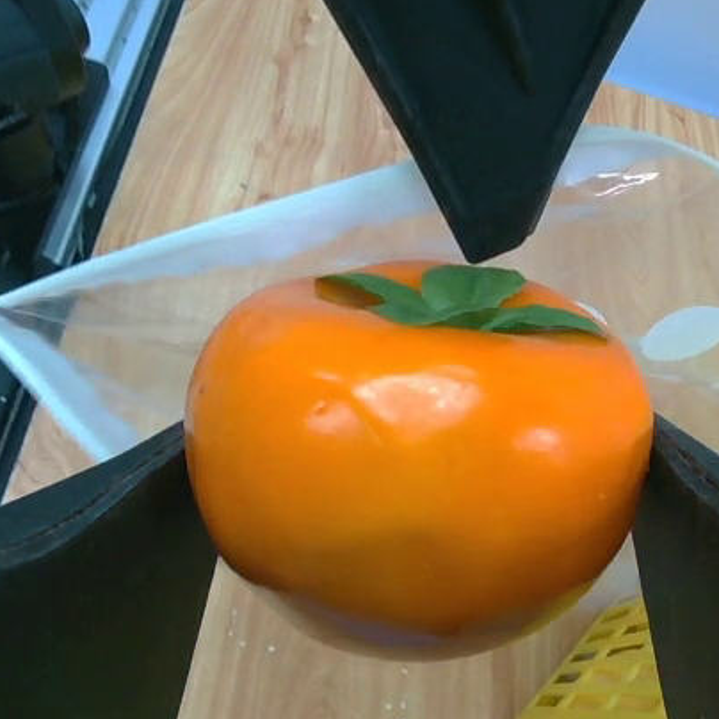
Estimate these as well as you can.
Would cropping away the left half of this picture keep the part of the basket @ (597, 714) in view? yes
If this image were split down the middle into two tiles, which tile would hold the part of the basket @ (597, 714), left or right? right
